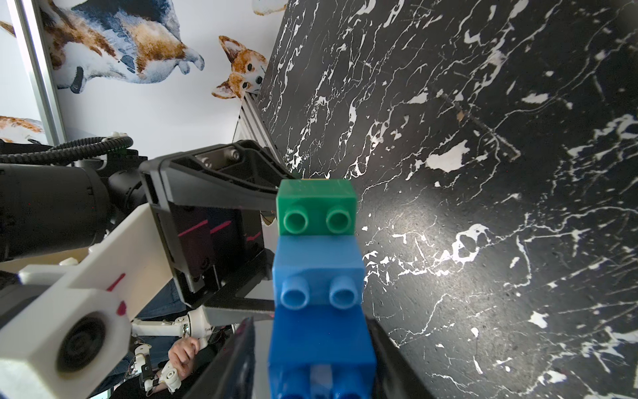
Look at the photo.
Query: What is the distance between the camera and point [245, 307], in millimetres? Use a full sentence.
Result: The estimated depth of point [245, 307] from the camera is 140 mm.
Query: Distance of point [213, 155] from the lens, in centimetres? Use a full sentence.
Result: Looking through the camera, point [213, 155] is about 13.9 cm away.
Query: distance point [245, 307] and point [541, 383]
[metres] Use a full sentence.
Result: The real-world distance between point [245, 307] and point [541, 383] is approximately 0.244 m.
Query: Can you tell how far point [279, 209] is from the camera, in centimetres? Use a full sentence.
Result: The estimated depth of point [279, 209] from the camera is 8.6 cm.
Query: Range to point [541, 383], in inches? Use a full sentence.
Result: The distance from the camera to point [541, 383] is 7.1 in.
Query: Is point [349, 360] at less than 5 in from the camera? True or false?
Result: True
